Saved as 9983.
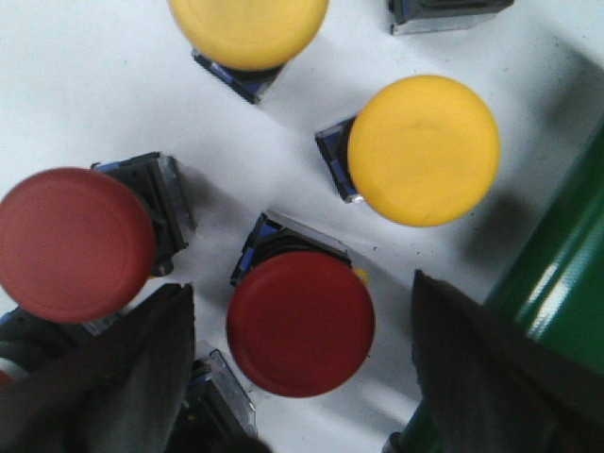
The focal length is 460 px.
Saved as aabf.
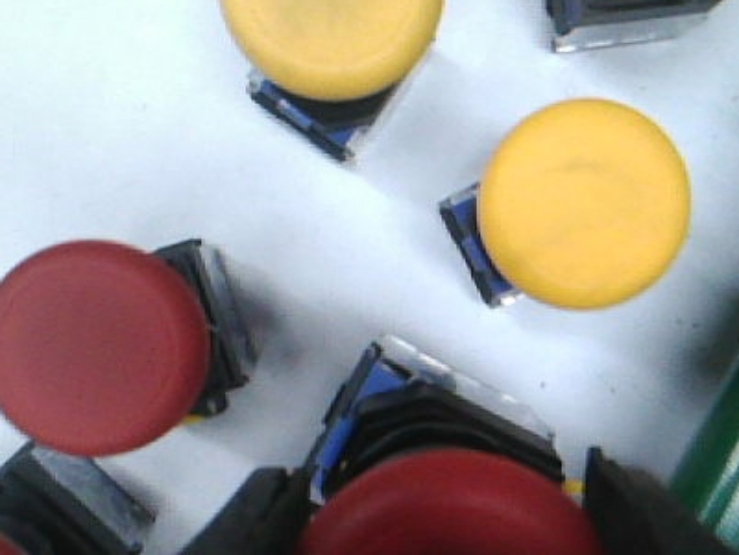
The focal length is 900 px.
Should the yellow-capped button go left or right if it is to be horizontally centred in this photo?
left
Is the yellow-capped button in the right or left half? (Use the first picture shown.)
right
